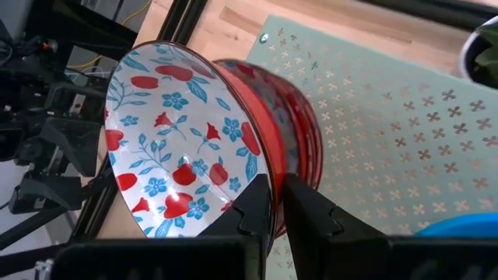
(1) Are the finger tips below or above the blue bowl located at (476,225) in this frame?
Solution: Above
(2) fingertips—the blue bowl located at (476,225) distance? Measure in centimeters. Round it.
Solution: 9 cm
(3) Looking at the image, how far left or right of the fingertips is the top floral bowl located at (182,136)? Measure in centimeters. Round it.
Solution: Left by 6 cm
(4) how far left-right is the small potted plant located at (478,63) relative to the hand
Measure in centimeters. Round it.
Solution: Right by 17 cm
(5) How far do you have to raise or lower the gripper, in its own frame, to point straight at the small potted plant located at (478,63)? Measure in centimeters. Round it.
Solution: Up by 4 cm
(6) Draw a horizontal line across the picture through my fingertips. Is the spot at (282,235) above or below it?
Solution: Below
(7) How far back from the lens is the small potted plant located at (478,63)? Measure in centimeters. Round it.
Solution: 20 cm
